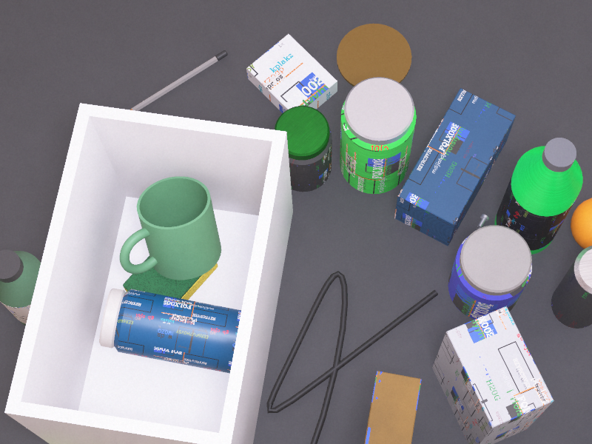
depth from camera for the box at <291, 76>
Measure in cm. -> 133.7cm
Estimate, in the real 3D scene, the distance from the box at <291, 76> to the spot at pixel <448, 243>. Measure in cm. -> 26.0cm
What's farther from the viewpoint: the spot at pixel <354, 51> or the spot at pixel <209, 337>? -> The spot at pixel <354, 51>
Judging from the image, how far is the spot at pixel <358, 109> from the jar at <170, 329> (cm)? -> 29.2cm
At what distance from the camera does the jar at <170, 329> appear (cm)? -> 117.6cm
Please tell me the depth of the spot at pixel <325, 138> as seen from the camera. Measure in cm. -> 122.7cm
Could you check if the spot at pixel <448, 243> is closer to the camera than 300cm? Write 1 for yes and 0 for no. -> 1
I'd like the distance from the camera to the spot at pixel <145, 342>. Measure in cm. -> 117.8cm
